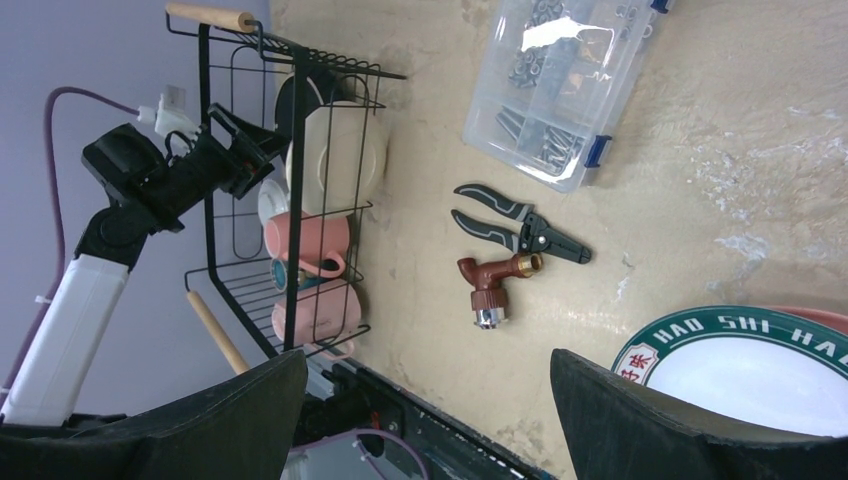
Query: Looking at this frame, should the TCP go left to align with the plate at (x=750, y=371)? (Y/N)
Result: N
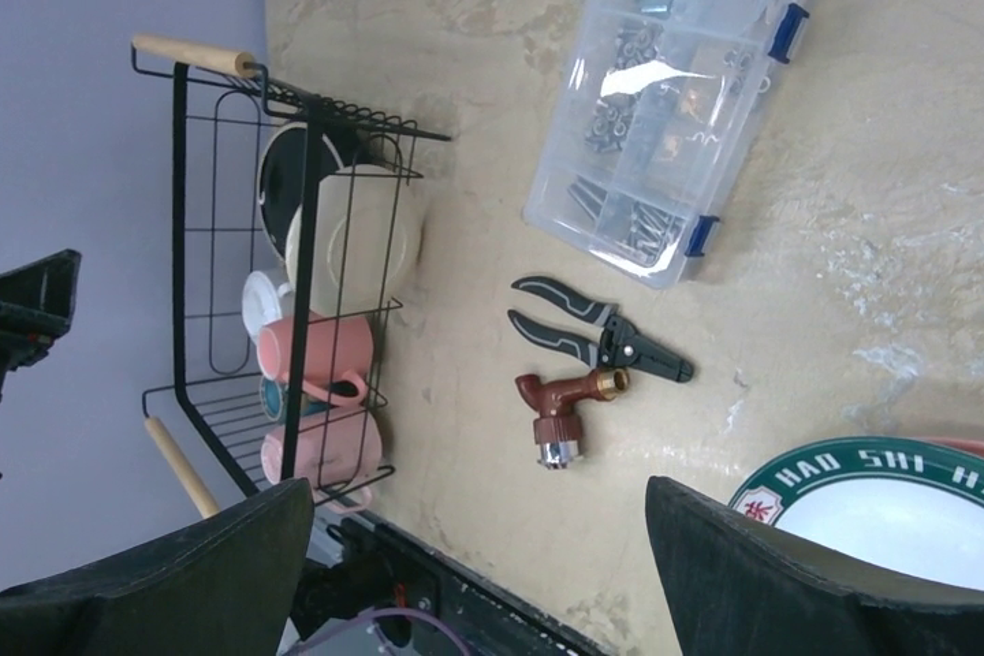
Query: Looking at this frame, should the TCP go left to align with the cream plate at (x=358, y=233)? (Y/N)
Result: Y
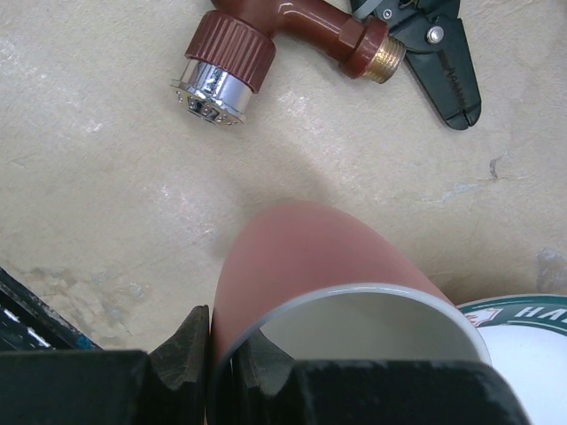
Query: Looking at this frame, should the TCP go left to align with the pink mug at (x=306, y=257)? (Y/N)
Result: N
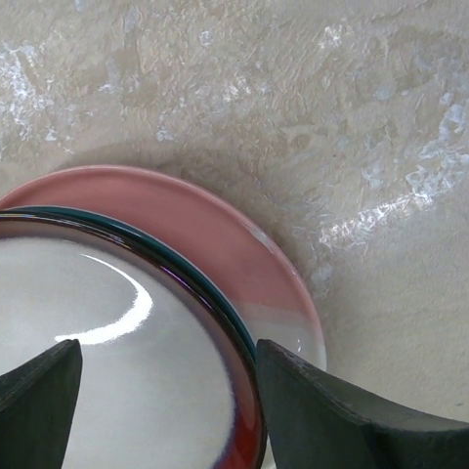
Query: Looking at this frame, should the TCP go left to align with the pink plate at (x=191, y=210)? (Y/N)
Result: N
